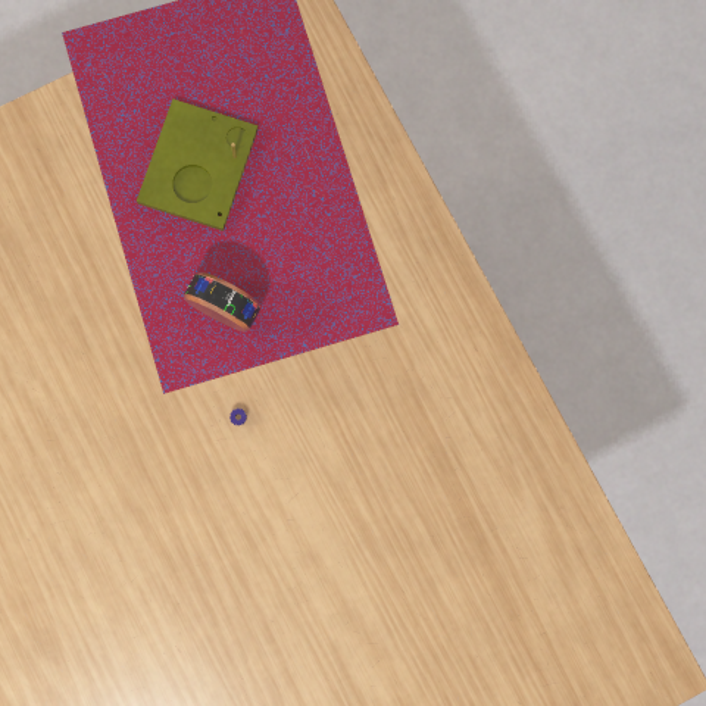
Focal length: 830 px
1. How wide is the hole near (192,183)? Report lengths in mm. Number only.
48
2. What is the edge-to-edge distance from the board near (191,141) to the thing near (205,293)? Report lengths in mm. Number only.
67
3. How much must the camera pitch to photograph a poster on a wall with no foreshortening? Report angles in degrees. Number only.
81
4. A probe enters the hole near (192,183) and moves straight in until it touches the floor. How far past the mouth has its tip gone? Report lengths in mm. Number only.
7
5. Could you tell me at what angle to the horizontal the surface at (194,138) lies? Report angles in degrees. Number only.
0
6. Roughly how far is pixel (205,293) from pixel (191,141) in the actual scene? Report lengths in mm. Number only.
212
